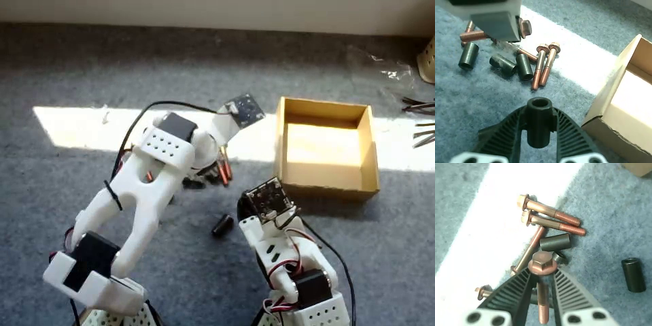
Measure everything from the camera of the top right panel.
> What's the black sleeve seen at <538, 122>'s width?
around 20 mm
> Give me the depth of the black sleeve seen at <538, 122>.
around 109 mm
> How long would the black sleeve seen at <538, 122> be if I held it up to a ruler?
around 39 mm
